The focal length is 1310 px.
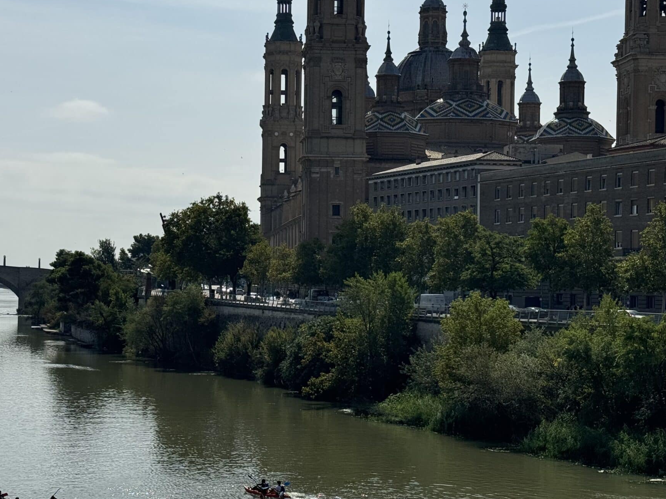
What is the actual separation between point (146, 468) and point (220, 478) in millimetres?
4280

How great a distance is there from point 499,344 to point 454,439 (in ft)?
18.7

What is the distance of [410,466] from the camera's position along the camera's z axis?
59.9 meters

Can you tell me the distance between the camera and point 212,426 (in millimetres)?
72717

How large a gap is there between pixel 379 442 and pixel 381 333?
47.9 ft

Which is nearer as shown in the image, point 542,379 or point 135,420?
point 542,379

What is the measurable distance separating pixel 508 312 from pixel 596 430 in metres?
11.4

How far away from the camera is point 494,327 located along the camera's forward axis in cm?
6886

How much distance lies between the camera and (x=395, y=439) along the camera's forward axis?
66912 millimetres

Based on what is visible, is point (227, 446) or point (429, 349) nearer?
point (227, 446)

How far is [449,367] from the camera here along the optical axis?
68.1 m

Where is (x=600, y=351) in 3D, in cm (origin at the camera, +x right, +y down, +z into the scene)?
(1219, 464, 6009)

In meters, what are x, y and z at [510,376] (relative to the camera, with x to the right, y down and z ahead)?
(8.59, 6.14, 63.79)

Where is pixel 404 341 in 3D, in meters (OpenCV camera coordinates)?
(4.34, 5.59, 79.90)

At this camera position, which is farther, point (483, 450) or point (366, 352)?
point (366, 352)

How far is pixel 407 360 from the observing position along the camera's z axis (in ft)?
260

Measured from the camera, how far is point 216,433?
69.9 meters

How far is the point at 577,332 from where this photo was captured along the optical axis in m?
61.5

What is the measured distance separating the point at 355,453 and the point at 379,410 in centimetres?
1182

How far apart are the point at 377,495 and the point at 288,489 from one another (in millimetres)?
3667

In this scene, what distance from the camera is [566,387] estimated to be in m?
61.8
